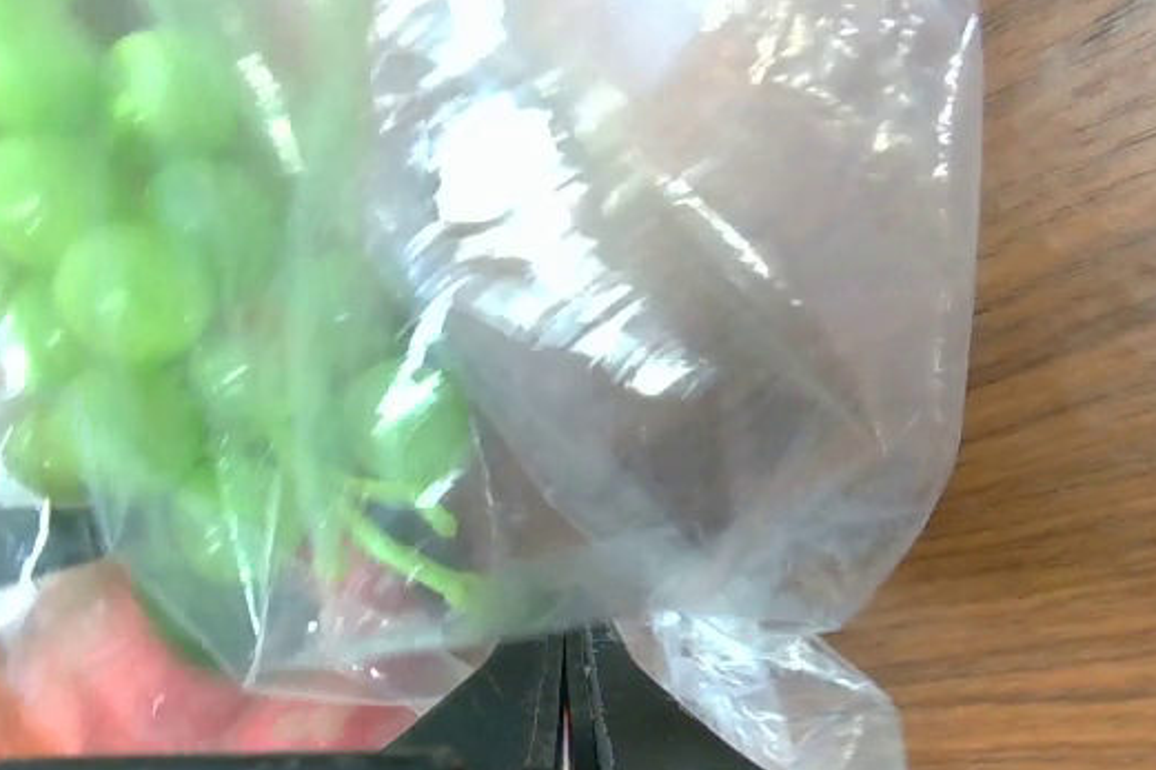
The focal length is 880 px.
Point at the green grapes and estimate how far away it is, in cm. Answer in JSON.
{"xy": [114, 249], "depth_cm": 12.2}
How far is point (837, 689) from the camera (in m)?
0.158
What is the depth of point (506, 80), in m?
0.117
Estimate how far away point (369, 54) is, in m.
0.120
